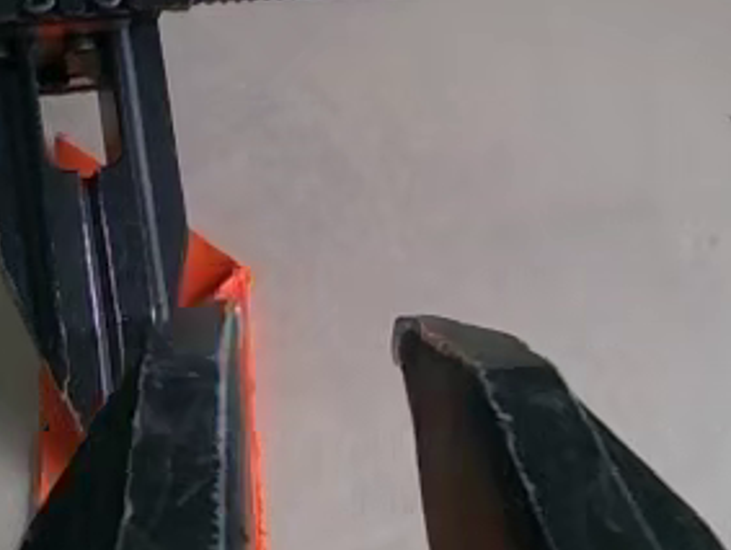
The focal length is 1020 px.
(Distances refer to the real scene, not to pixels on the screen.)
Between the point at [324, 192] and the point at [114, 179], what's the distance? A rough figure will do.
Looks like 6 cm.
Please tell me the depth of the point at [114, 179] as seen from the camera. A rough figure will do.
About 16 cm.
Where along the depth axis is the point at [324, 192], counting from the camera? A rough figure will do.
About 21 cm.
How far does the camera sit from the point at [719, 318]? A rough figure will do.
21 cm from the camera.
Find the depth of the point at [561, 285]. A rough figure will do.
Its depth is about 21 cm.
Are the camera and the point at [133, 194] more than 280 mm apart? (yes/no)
no
